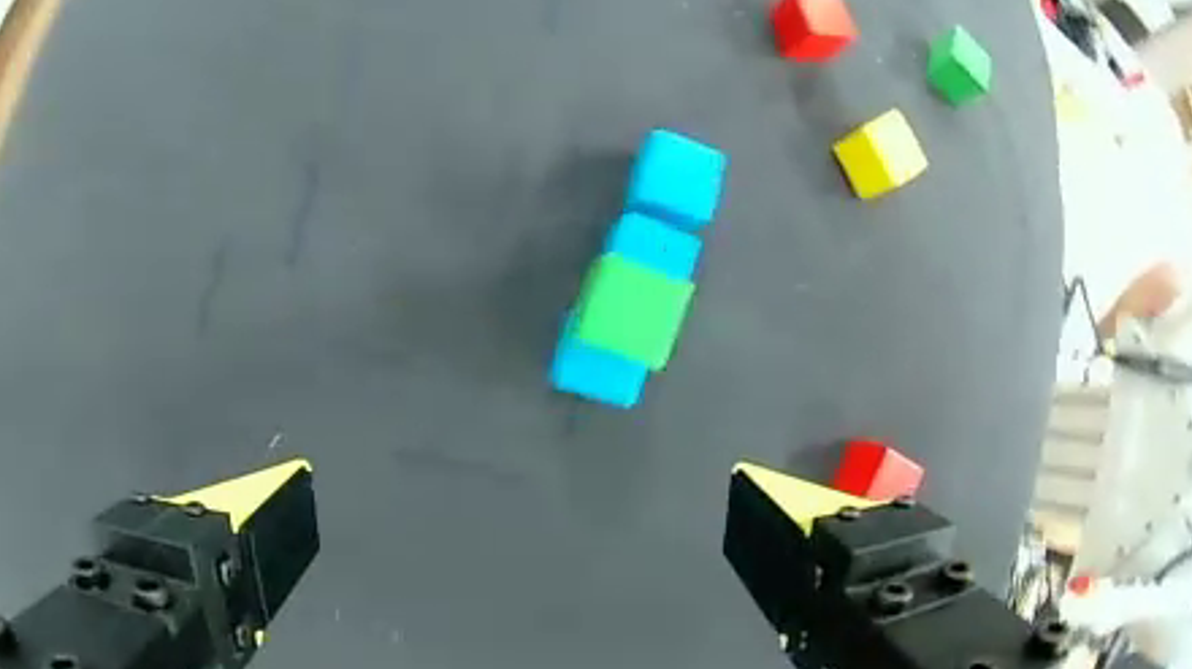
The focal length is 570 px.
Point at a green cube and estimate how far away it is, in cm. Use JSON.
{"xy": [635, 304], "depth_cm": 18.0}
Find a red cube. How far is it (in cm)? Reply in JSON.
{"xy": [814, 23], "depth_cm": 23.3}
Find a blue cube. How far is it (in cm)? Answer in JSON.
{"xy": [675, 177], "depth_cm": 21.6}
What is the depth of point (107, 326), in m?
0.220
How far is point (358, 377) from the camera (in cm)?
22.7
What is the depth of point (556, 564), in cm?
22.0
